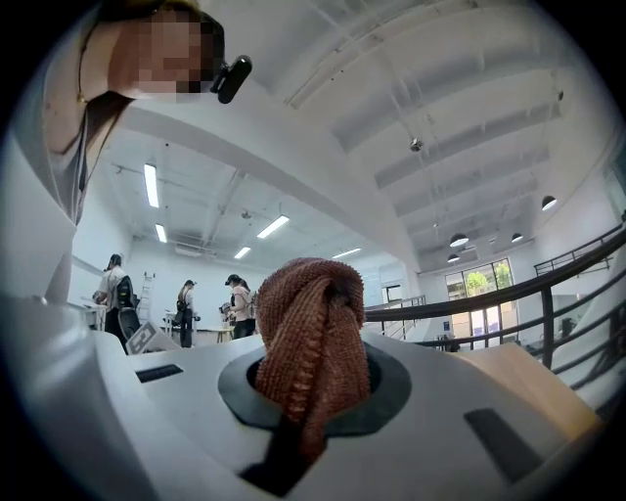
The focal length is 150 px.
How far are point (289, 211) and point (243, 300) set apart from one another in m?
2.82

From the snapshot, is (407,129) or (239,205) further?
(239,205)

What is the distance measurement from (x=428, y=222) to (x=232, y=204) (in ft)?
21.07

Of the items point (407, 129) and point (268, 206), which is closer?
point (407, 129)

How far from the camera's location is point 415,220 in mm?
4562

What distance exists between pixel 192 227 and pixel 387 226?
19.902ft

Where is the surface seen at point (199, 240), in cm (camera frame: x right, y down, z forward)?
(-467.4, -45.6, 499.6)

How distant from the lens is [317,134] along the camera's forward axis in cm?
184.7

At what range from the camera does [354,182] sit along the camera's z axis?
7.687 ft

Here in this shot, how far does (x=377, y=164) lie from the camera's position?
2826mm

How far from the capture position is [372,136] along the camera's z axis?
2133 millimetres

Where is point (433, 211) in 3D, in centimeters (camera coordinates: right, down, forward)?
(381.6, -129.6, 400.0)

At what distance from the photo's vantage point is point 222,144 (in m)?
0.88

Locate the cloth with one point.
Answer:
(313, 329)

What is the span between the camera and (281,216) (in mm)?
3173

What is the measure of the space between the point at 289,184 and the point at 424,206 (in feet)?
14.24

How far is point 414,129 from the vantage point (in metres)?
1.94

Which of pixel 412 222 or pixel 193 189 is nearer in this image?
pixel 193 189
